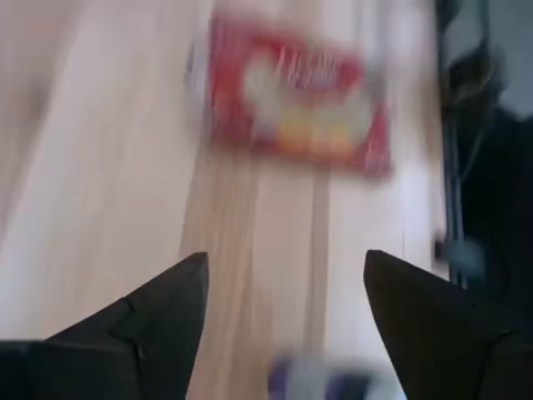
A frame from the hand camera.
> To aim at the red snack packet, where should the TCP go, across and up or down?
18 mm to the right, then 36 mm up
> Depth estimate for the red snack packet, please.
287 mm
